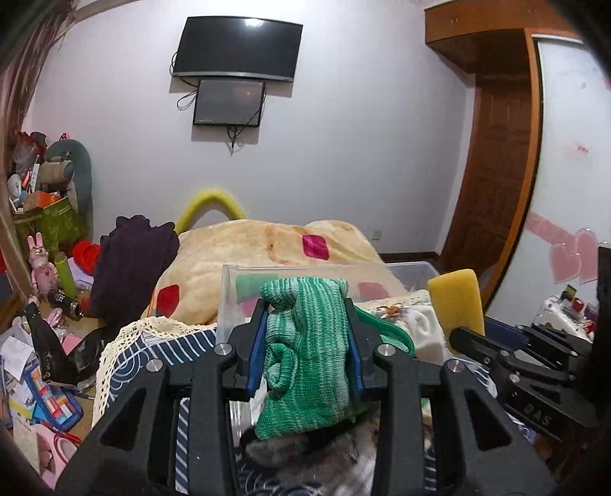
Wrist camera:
[request] Roughly how far is the spot at 461,151 from the spot at 464,273 in the actual scene?
[reply] The distance is about 7.7ft.
[request] Tell me the distance from the camera to the green knitted cloth. Answer "none" if you can't see it.
[reply] I'd say 0.3ft.
[request] Is a wooden door in the frame?
[reply] yes
[request] Locate a beige blanket and estimate the distance from the camera (feet). Answer "none" if you can't see it.
[reply] 267,244, 2.3ft
